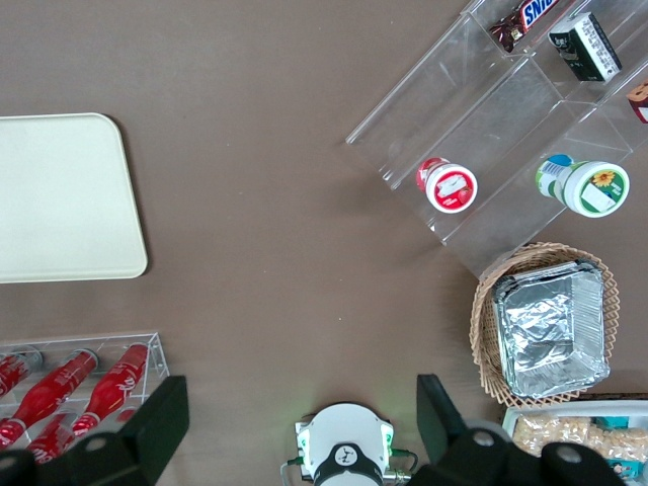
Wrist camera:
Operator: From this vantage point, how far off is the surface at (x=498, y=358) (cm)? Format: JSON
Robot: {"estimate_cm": 66.2}
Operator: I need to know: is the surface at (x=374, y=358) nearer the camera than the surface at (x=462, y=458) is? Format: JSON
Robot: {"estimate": false}
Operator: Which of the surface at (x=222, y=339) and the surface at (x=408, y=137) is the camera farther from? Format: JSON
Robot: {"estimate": "surface at (x=222, y=339)"}
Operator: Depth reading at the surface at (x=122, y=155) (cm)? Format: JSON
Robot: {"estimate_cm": 59.1}
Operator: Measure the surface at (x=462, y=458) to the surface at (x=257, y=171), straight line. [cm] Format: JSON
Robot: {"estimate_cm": 55.0}
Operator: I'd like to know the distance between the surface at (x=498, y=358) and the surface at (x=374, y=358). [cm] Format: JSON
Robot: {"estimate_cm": 20.7}
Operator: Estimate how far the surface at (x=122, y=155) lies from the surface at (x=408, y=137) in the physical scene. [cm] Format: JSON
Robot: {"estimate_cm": 42.0}
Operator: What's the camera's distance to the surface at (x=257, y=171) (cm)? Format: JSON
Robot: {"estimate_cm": 60.3}
